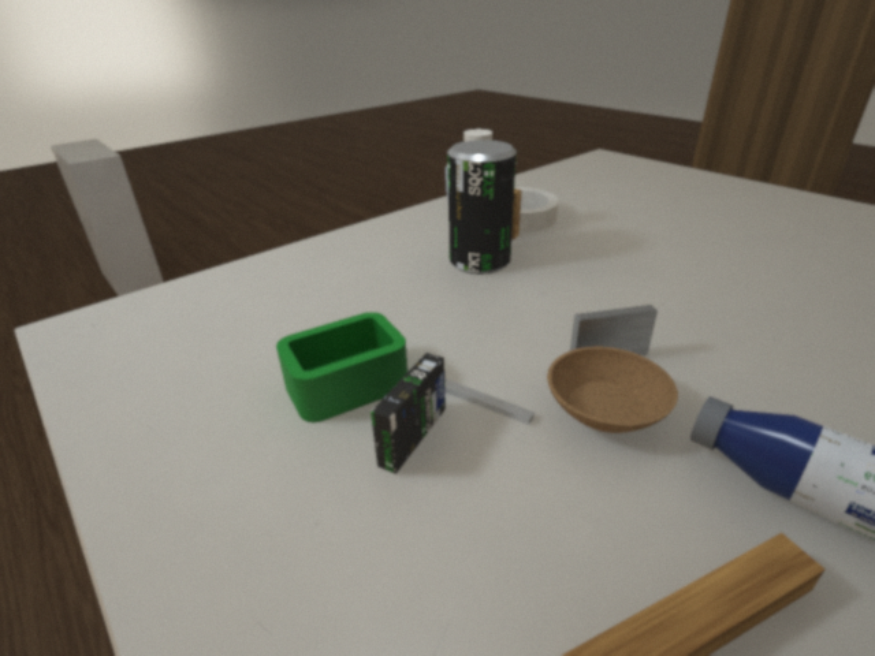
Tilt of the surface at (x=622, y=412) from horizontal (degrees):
0
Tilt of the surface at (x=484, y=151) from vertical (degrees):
88
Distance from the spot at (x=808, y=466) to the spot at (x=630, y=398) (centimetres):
11
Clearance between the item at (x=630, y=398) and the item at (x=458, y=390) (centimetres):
2
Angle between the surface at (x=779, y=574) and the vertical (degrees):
90
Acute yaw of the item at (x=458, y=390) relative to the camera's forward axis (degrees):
56
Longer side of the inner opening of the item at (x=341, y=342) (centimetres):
7
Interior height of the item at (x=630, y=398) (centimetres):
2
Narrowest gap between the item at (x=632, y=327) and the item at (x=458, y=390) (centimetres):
7
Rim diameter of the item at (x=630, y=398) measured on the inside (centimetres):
8
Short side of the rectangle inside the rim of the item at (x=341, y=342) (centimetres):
4
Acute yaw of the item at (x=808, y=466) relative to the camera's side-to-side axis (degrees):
42
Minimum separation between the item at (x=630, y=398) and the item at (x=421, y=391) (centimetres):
7
